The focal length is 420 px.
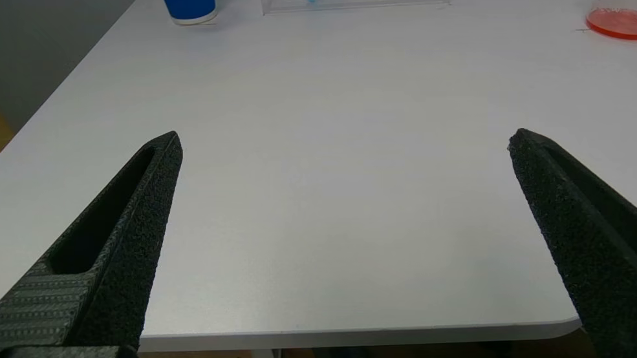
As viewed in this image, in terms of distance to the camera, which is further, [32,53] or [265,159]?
[32,53]

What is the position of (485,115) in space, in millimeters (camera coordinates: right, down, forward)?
(135, -52, 336)

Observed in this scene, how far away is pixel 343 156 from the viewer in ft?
1.030

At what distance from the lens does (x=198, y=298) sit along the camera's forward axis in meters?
0.237

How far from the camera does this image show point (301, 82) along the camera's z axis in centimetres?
39.3

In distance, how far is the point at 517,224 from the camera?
0.257 meters

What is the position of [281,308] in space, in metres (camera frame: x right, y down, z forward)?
(-0.020, 0.070, 0.229)

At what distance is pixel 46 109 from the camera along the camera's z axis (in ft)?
1.288

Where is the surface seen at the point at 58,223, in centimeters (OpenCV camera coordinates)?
(-17.8, 3.1, 28.6)

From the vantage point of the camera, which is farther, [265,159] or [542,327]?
[265,159]

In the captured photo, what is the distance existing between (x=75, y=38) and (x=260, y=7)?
48.6 centimetres

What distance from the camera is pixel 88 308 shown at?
7.0 centimetres

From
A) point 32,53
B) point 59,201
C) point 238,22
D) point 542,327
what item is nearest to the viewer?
point 542,327

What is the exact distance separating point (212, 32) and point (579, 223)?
47.7 centimetres

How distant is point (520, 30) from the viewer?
437mm

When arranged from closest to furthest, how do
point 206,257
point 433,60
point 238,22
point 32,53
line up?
point 206,257
point 433,60
point 238,22
point 32,53

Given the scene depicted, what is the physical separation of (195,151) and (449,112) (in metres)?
0.209

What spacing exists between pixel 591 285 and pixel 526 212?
19.1 centimetres

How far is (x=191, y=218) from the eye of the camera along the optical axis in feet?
0.922

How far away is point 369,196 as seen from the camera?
0.928 feet

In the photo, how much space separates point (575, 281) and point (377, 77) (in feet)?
1.047

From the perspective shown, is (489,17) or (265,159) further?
(489,17)

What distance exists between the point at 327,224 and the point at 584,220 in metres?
0.188
